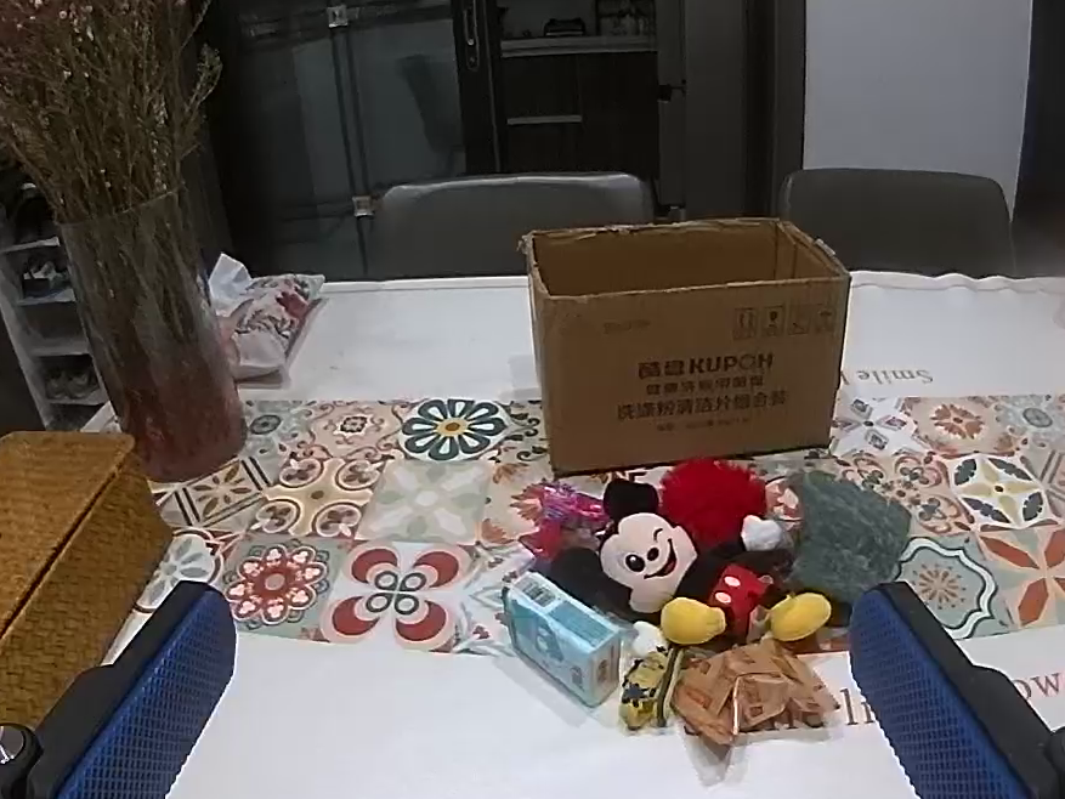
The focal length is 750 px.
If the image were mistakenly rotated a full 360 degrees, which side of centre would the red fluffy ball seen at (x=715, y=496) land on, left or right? Right
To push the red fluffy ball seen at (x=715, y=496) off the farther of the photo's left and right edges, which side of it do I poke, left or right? Right
